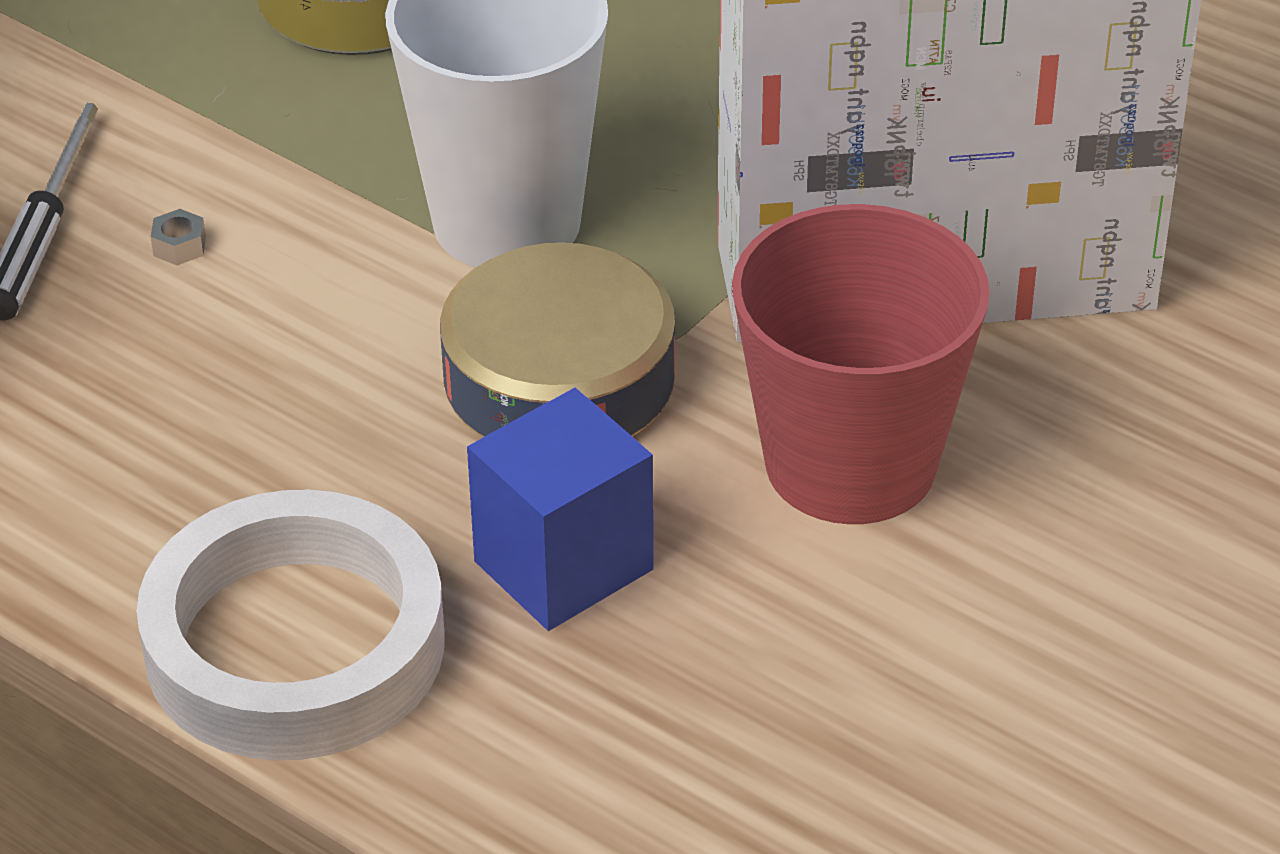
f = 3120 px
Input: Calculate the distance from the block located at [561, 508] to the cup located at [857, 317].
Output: Approximately 15.1 centimeters
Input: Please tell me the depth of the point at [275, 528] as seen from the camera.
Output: Approximately 107.2 centimeters
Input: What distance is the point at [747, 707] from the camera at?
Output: Approximately 103.7 centimeters
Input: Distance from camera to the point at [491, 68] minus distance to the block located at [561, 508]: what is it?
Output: Approximately 17.6 centimeters
